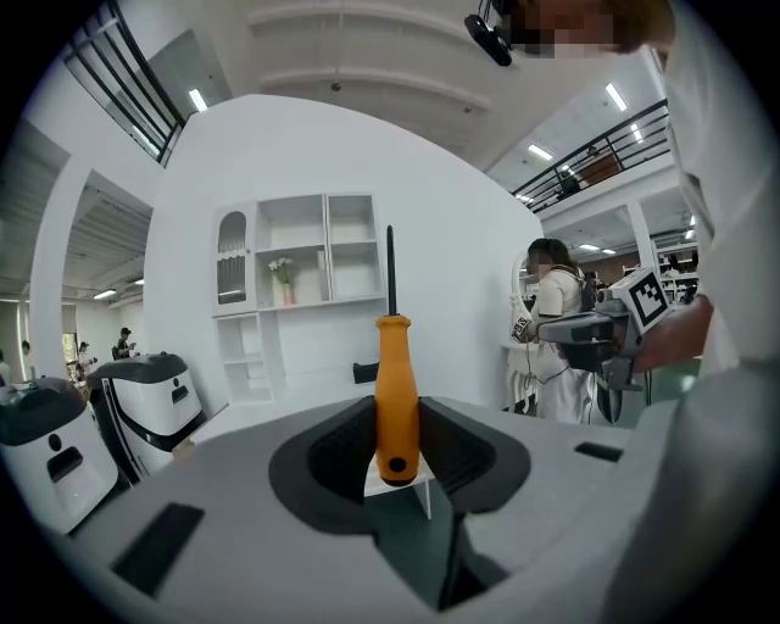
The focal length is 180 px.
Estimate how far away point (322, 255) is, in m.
0.918
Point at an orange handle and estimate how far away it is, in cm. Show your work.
Position in the image: (396, 389)
Edge pixels: (375, 401), (417, 400)
Apparent size = √((417 - 375)² + (401 - 400)²) = 42 px
Real size ≈ 2.4 cm
Distance from the camera = focal length × real size / apparent size = 180 × 2.4 / 42 = 10.3 cm
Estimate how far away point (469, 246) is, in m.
1.467
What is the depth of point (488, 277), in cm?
151.9
